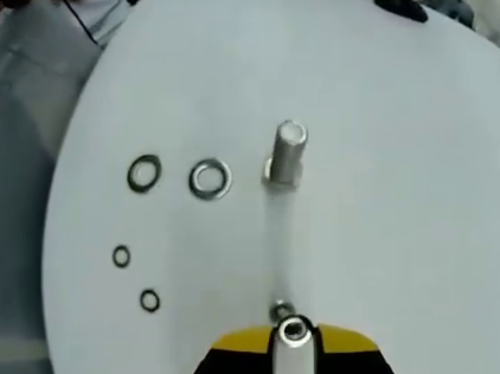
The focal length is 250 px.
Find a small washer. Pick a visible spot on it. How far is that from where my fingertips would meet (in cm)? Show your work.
Where the fingertips would meet: pixel (294, 331), depth ≈ 12.5 cm
Small washer: pixel (211, 163), depth ≈ 19.9 cm
Ahead = object depth - fingertip depth = 19.9 - 12.5 = 7.4 cm
Right of the fingertips ≈ -6.7 cm
Down from the fingertips ≈ -10.6 cm
Straight-line distance = sqrt(ahead^2 + right^2 + down^2) = sqrt(7.4^2 + (-6.7)^2 + (-10.6)^2) = 14.6 cm
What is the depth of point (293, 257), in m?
0.191
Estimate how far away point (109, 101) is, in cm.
20.2
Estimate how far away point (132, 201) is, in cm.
18.3
